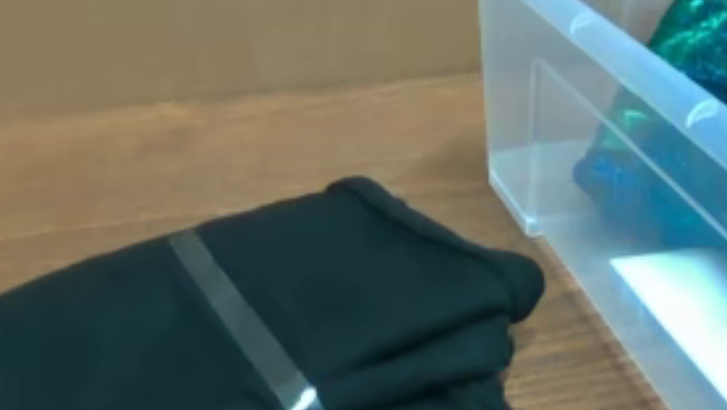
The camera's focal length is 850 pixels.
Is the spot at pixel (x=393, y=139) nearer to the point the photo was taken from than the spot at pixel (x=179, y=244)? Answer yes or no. no
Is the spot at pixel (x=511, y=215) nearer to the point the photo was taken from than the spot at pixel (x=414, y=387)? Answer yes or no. no
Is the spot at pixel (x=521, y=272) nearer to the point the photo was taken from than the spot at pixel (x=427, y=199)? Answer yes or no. yes
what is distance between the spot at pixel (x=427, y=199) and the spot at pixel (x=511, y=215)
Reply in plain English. About 4.6 cm, straight-line.
